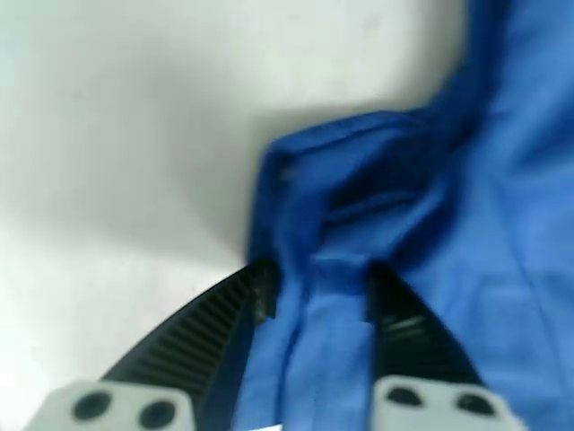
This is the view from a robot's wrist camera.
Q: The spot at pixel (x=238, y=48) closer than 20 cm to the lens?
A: Yep
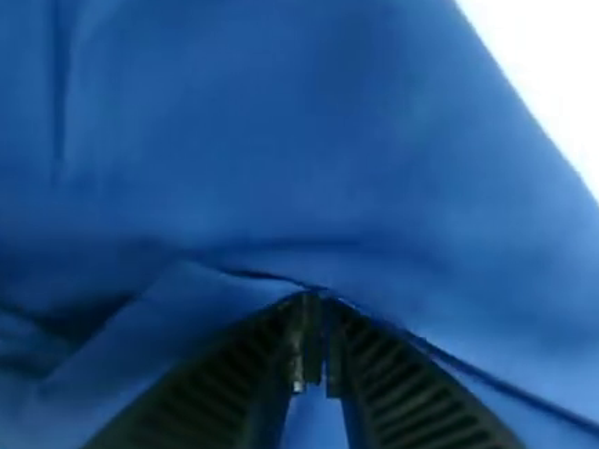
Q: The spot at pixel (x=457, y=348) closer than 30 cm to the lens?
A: Yep
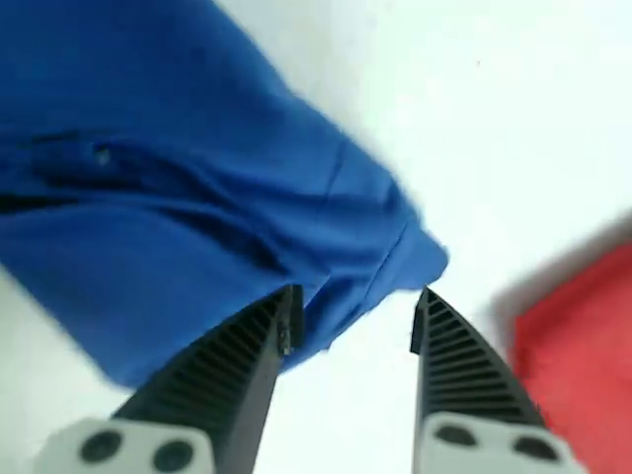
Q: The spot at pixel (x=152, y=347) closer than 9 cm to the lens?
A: Nope
